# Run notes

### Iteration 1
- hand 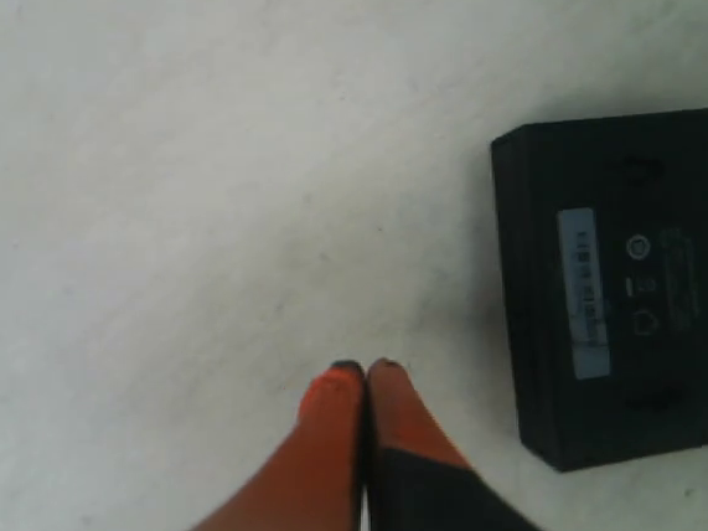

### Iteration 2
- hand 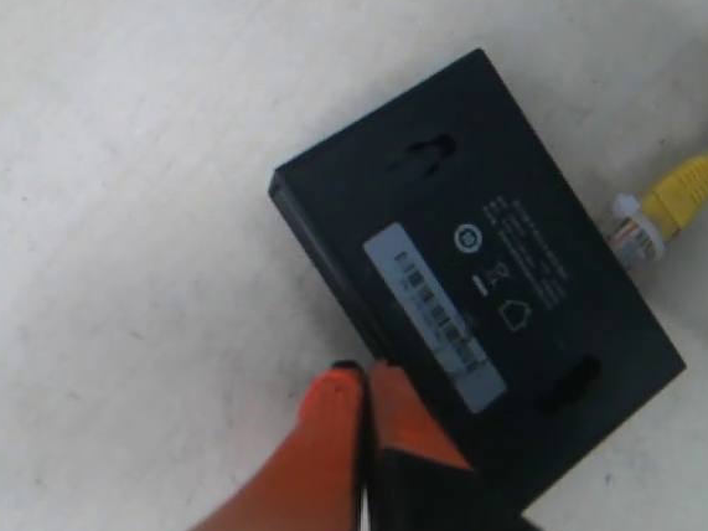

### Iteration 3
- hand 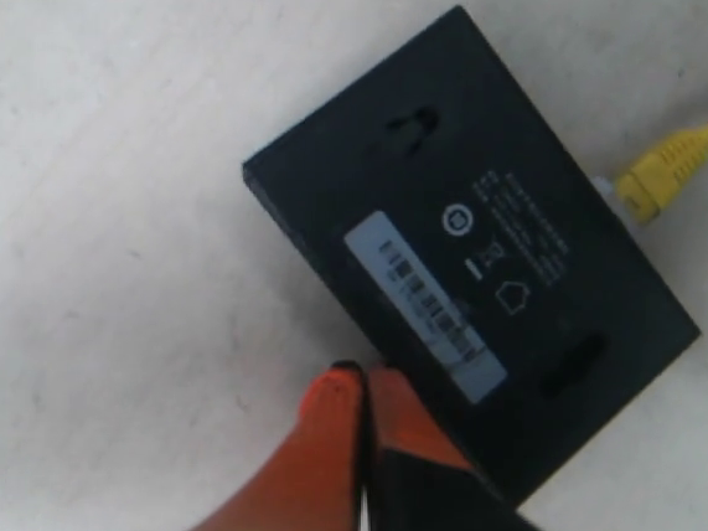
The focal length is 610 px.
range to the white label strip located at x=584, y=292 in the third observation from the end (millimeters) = 141
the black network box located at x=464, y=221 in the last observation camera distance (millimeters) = 110
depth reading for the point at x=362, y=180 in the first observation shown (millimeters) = 156
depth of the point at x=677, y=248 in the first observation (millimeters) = 145
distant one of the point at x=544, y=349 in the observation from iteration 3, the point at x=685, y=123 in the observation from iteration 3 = point at x=685, y=123 in the observation from iteration 3
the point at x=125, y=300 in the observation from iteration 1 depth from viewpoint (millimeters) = 148
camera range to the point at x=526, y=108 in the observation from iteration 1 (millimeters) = 162
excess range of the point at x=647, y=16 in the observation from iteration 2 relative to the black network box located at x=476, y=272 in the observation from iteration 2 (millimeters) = 43
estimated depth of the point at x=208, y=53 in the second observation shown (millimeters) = 135
